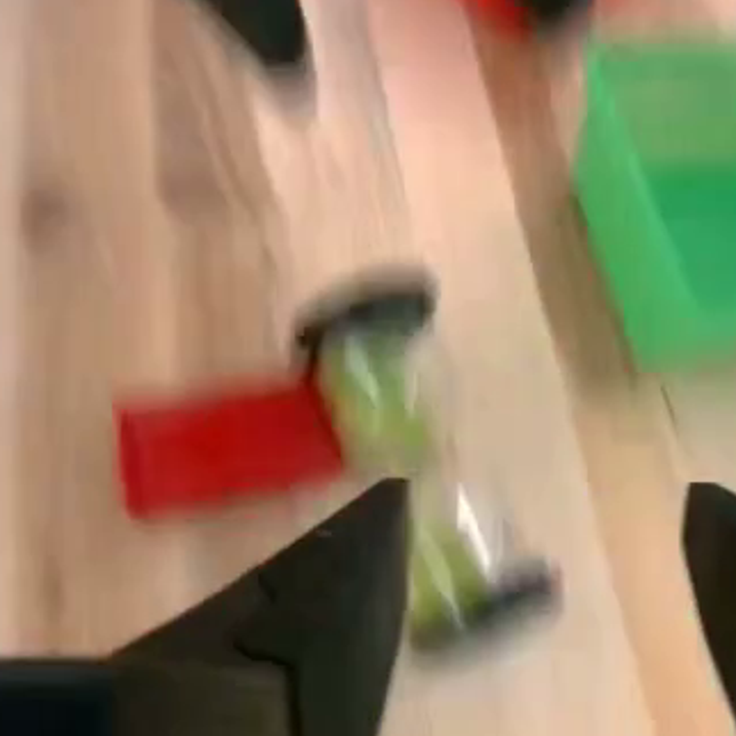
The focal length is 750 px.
Relative to the gripper, how far over to the left or right is the red block located at (227, 444)? Report lengths in centimetres. Answer in JSON. Positive means right. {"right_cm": -8.5}
